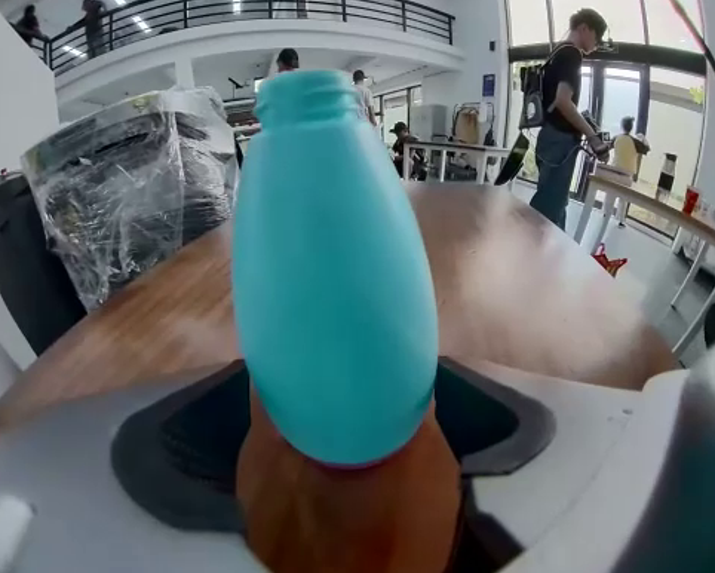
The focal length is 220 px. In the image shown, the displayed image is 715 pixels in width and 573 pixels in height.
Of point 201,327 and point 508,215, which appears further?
point 508,215

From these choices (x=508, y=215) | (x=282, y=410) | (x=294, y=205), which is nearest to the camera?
(x=294, y=205)

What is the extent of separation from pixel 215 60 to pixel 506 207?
4.055 metres

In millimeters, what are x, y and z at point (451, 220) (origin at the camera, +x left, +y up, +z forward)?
(-149, 100, 328)

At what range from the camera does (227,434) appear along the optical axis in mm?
77

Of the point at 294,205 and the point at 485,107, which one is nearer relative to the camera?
the point at 294,205

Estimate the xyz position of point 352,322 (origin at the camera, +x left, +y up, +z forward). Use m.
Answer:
(0.002, -0.012, 0.074)

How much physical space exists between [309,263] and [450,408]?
0.276 ft

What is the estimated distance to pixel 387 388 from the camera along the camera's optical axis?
0.082m

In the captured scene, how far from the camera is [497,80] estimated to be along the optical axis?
2503 mm

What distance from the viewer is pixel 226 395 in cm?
7.6

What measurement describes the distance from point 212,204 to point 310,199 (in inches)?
20.74

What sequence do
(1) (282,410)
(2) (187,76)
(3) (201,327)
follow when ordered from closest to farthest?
(1) (282,410) → (3) (201,327) → (2) (187,76)

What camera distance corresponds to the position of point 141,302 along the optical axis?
178 mm

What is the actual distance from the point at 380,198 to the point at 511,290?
7.24 inches

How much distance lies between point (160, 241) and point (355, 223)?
1.495ft

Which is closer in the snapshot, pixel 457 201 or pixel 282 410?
pixel 282 410

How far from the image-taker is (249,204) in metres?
0.072

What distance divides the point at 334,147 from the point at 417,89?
5742 millimetres

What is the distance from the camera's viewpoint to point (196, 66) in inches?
71.43

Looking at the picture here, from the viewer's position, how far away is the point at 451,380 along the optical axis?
88 millimetres

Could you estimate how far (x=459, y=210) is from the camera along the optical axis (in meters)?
0.366

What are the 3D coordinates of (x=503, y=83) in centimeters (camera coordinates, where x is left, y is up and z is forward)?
(-255.5, 327.5, 248.4)
